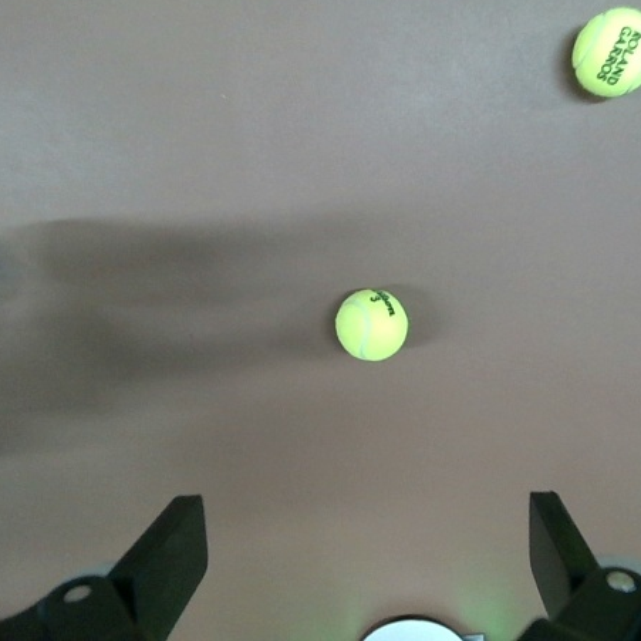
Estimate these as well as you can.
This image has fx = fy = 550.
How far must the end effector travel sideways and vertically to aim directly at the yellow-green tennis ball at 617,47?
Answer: Right 18.2 centimetres, up 22.8 centimetres.
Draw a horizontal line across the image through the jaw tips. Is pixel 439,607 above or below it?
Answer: Below.
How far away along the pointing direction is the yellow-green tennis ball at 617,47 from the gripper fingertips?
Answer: Roughly 29.5 centimetres.
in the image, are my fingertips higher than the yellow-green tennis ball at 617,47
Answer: No.
